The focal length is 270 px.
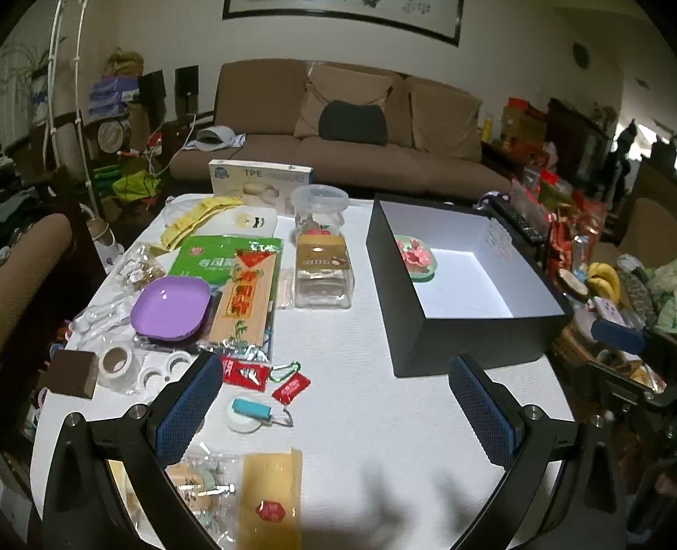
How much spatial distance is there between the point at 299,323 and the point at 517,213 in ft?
1.799

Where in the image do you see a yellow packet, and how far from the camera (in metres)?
(271, 502), 0.186 metres

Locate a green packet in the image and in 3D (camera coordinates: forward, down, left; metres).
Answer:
(214,256), at (0.483, -0.035, 0.237)

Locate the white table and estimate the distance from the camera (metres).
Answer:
(372,414), 0.297 metres

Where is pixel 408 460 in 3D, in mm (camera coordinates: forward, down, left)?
(250, 212, -81)

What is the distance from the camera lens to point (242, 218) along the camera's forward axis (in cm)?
55.8

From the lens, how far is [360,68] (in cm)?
134.6

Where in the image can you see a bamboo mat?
(245, 305)

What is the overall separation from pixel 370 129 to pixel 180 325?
4.715 ft

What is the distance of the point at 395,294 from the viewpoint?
1.200ft

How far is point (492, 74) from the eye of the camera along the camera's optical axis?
4.773 ft

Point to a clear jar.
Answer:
(322, 274)

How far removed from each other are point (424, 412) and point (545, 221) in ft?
1.590

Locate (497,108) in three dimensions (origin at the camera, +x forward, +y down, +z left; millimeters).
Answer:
(1640, -1372, -1319)

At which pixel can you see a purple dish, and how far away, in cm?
(170, 309), 36.2 cm

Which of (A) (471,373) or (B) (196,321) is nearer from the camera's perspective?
(A) (471,373)

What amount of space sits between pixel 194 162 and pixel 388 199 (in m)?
0.964

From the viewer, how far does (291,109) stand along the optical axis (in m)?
1.367

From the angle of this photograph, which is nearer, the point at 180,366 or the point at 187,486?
the point at 187,486

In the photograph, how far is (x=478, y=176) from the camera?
126.1 centimetres

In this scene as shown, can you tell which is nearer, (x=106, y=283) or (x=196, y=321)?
(x=196, y=321)

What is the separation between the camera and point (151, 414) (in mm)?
60

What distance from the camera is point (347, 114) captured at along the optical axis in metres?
1.333
